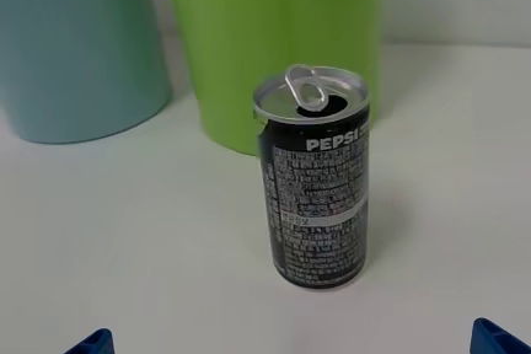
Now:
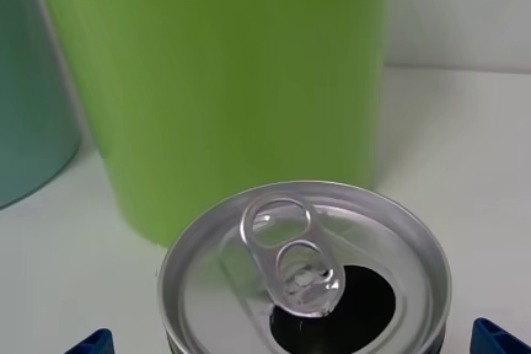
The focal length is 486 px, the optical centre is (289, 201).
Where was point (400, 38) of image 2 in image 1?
[406, 21]
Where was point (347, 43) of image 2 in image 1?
[349, 14]
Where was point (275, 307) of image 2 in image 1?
[299, 106]
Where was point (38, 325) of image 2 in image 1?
[159, 187]
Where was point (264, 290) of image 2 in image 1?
[295, 100]
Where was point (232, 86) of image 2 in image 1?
[280, 38]
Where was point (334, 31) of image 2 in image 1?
[341, 6]
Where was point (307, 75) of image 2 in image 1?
[325, 33]
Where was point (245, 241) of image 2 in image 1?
[286, 85]
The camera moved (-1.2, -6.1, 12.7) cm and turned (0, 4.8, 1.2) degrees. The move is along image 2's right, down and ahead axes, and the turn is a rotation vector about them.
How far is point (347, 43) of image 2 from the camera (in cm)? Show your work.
Same point in image 1: (349, 14)
Lens distortion: small
With the camera's turn undone = (349, 14) rotated by (0, -4.8, -1.2) degrees = (304, 14)
Shift in x = 304 − 347 = -43 px
Pixels from centre = 304 − 289 = 15 px
Depth = (focal length × move right − pixels from centre × move ahead) / shift = (486 × (-1.2) − 15 × 12.7) / (-43) = (-583.2 − 190.5) / (-43) = -773.7 / (-43) = 18.0 cm
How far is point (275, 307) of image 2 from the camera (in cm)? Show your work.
Same point in image 1: (299, 106)
Lens distortion: small
With the camera's turn undone = (299, 106) rotated by (0, -4.8, -1.2) degrees = (256, 106)
Shift in y = 106 − 307 = -201 px
Pixels from centre = 106 − 201 = -95 px
Depth = (focal length × move down − pixels from centre × move ahead) / shift = (486 × (-6.1) − (-95) × 12.7) / (-201) = (-2964.6 − (-1206.5)) / (-201) = -1758.1 / (-201) = 8.7 cm
